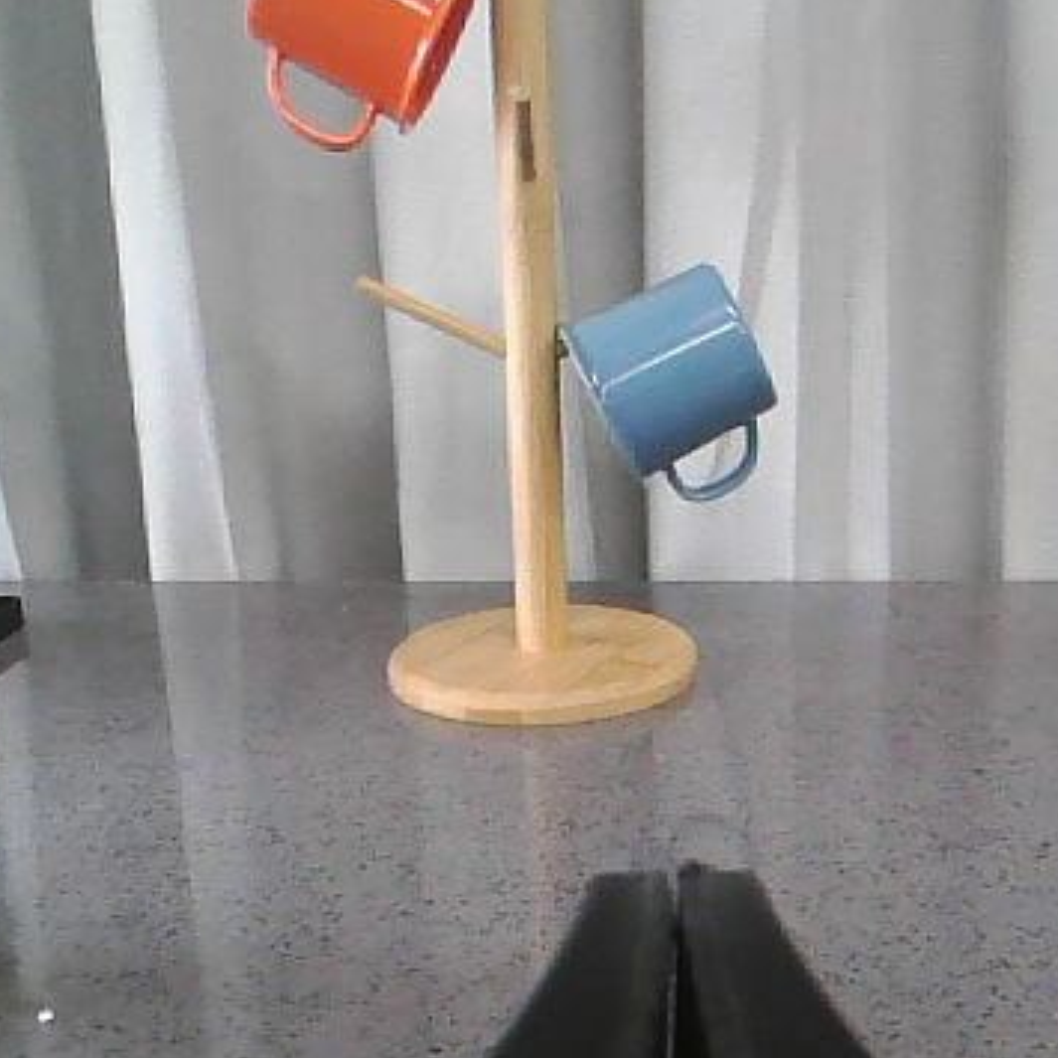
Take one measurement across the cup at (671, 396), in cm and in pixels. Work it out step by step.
Real size ≈ 6.6 cm
Edges: (608, 428), (758, 354)
Size in pixels = √((758 − 608)² + (428 − 354)²) = 167 px
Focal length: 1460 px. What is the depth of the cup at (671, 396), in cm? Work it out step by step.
Depth = focal length × real size ÷ size in pixels = 1460 × 6.6 ÷ 167 = 57.7 cm
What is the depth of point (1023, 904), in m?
0.421
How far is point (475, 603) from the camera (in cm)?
72.3
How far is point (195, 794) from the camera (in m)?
0.505
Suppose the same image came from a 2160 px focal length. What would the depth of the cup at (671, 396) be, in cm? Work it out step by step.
Depth = focal length × real size ÷ size in pixels = 2160 × 6.6 ÷ 167 = 85.4 cm
